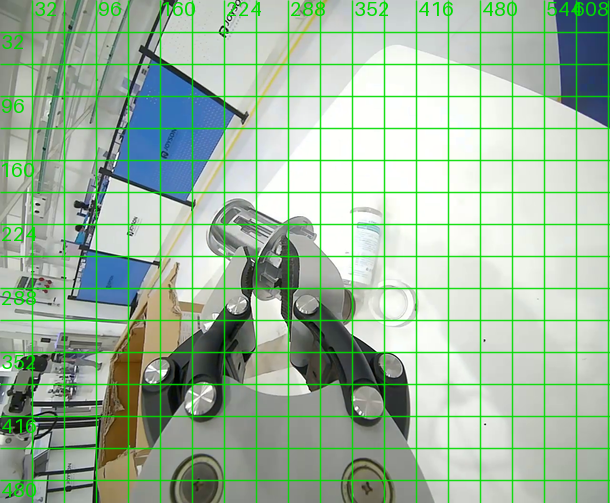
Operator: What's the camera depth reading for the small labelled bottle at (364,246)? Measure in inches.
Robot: 10.2 inches.
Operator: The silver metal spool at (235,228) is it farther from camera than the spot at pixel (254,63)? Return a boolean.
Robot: False
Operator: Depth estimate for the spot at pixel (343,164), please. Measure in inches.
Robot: 14.6 inches.
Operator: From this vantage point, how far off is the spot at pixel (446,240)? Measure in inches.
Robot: 9.0 inches.
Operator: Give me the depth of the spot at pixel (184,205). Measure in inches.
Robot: 127.4 inches.
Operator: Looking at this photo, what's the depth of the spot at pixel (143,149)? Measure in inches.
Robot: 102.9 inches.
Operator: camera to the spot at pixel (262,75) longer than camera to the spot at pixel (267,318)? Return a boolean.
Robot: True
